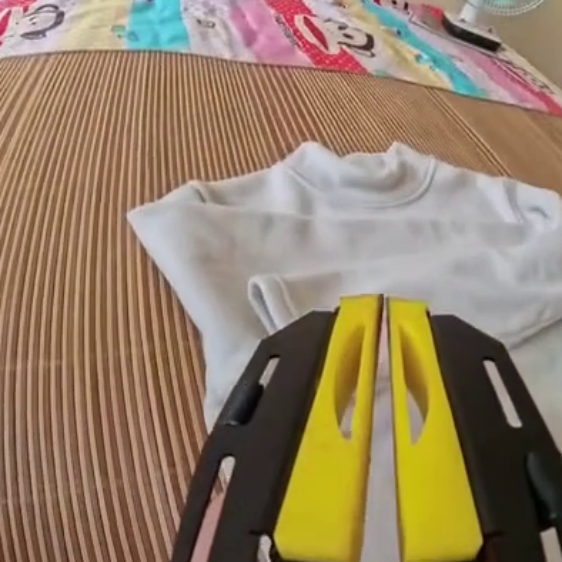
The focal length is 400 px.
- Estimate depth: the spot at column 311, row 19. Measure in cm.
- The spot at column 311, row 19 sits about 102.8 cm away.
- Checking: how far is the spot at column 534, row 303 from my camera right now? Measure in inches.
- 15.2 in from the camera.
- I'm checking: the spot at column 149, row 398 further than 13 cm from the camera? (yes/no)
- Yes.
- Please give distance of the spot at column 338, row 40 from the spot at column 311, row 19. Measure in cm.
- It comes to 15.4 cm.
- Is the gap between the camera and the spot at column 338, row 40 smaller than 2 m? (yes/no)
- Yes.
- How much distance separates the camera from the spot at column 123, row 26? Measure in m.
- Estimated at 0.778 m.
